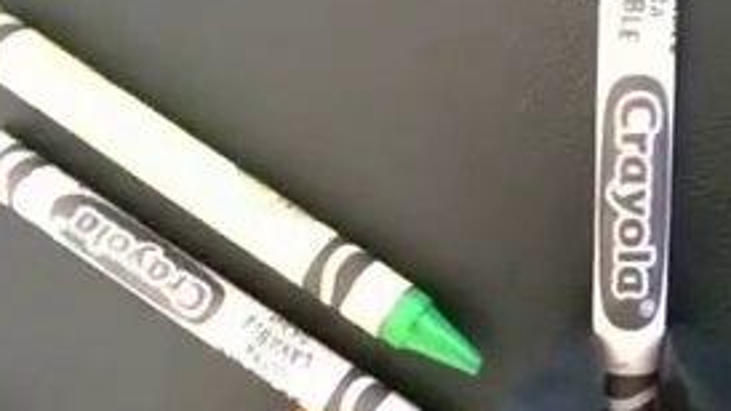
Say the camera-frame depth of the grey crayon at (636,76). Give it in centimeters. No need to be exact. About 10 cm
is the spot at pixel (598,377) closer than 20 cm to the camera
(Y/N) Y
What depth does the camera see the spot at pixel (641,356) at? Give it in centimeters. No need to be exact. About 9 cm
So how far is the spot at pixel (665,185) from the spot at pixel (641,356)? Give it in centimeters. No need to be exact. About 2 cm
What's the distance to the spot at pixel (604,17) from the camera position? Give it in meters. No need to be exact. About 0.10 m
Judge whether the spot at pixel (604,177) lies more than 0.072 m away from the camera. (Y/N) Y
